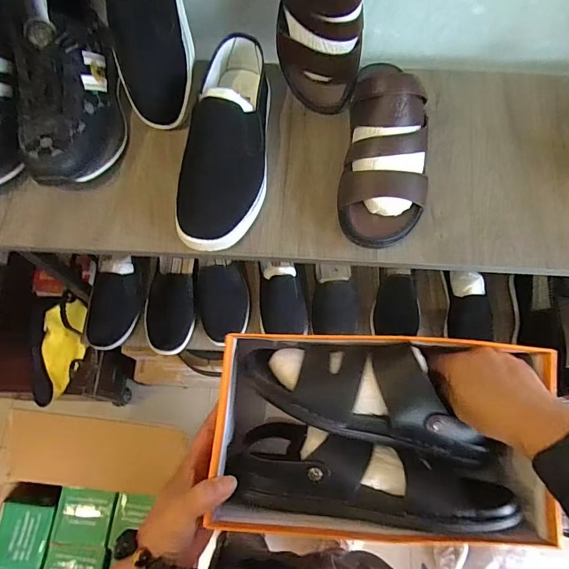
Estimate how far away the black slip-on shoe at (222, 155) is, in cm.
46.2
